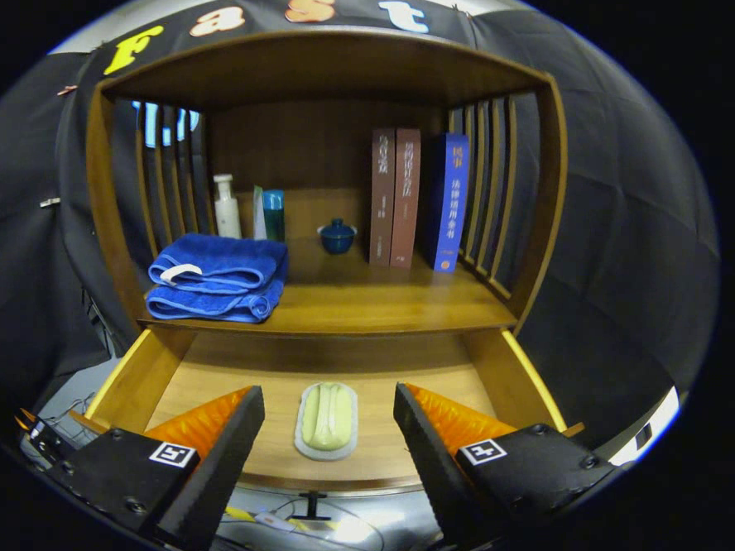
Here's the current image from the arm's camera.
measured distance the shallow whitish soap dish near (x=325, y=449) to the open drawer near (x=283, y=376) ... 15.2 centimeters.
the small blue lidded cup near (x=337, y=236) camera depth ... 47.6 centimeters.
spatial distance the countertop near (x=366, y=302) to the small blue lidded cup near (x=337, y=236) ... 17.4 centimeters.
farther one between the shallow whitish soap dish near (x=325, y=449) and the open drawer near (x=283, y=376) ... The open drawer.
